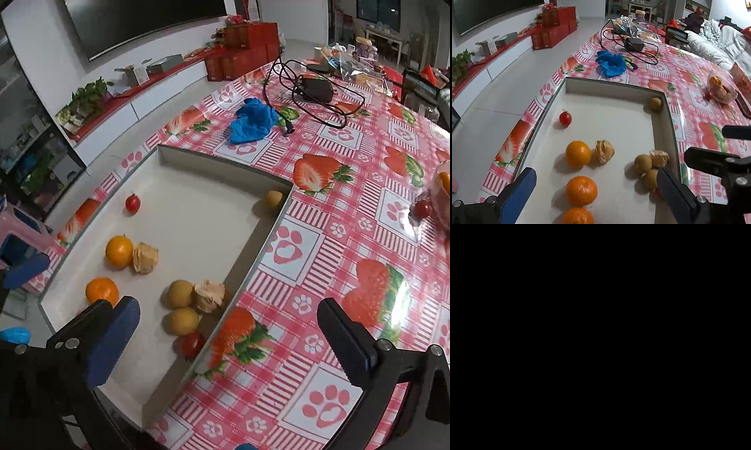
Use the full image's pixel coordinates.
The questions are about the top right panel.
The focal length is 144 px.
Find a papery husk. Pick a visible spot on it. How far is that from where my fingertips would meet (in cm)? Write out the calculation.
Where the fingertips would meet: pixel (595, 165), depth: about 13.1 cm
Papery husk: pixel (604, 152), depth: about 18.8 cm
Forward = object depth - fingertip depth = 18.8 - 13.1 = 5.7 cm
Right of the fingertips: about 1.1 cm
Down from the fingertips: about -0.3 cm
Distance = sqrt(forward^2 + right^2 + down^2) = sqrt(5.7^2 + 1.1^2 + (-0.3)^2) = 5.8 cm
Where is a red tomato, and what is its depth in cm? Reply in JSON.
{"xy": [565, 118], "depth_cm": 23.2}
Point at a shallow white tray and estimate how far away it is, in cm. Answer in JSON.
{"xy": [666, 118], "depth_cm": 23.4}
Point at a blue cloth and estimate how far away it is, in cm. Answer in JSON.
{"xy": [611, 63], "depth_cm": 37.4}
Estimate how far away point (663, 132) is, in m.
0.232
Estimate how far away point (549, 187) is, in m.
0.178
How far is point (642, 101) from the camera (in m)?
0.285
